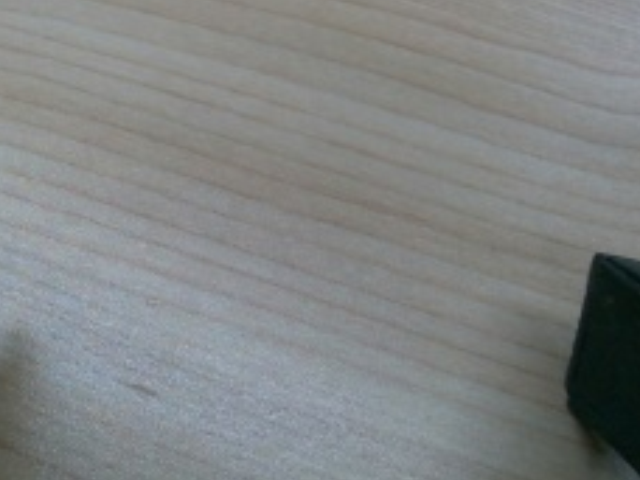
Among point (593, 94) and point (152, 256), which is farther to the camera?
point (593, 94)

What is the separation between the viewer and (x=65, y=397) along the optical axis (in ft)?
0.291

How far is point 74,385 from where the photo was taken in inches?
3.53

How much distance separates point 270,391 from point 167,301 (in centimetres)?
2.2

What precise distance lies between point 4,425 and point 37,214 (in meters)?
0.036

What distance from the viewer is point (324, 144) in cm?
11.6

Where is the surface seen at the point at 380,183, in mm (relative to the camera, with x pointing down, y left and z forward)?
(-10, -10, 114)

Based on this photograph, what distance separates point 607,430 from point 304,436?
0.133 feet

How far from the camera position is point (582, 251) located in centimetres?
11.4

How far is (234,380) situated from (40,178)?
0.051 meters

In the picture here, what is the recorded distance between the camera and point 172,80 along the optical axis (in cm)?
11.9

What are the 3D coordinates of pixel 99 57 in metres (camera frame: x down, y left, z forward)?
(-0.037, 0.045, 0.119)

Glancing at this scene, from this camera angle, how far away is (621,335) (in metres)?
0.081

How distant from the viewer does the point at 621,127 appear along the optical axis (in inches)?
5.01

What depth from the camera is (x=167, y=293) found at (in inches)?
3.88

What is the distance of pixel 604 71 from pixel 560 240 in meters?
0.042

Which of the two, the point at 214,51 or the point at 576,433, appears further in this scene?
the point at 214,51

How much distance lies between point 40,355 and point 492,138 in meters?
0.090

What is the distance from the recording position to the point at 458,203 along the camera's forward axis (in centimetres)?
11.4

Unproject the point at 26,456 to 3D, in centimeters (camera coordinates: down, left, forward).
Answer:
(3.2, 4.3, 8.4)
